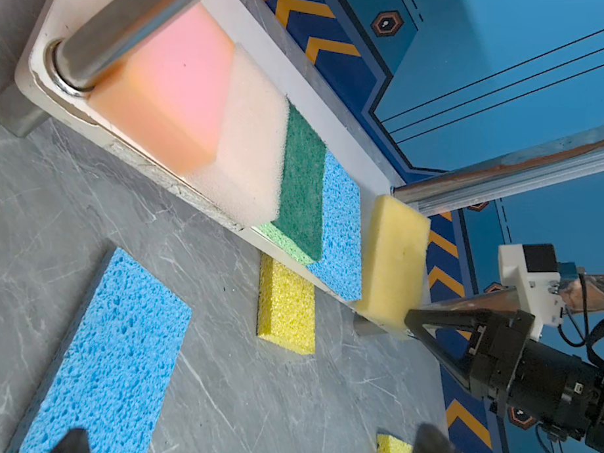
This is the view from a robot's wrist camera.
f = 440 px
**Question:** What's the camera's distance to pixel (x=576, y=74)? Give it in cm. Format: JSON
**Answer:** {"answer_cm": 75.0}

**Question:** Estimate, in the real 3D scene, the distance from pixel (x=136, y=444) to pixel (x=559, y=31). Give it in cm. Format: JSON
**Answer:** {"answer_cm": 74.5}

**Question:** How far is pixel (x=536, y=239) from where the picture was taken? Give it in cm. Format: JSON
**Answer:** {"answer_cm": 91.4}

**Question:** Can you see whether pixel (x=559, y=31) or pixel (x=64, y=156) is farther from the camera? Format: JSON
**Answer:** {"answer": "pixel (x=559, y=31)"}

**Question:** Quick check: how far is pixel (x=576, y=74) from pixel (x=536, y=239)? Give it in cm. Format: JSON
**Answer:** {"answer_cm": 29.9}

**Question:** Find the distance between pixel (x=82, y=259) and the camera. Give it in cm. Format: JSON
**Answer:** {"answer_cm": 26.8}

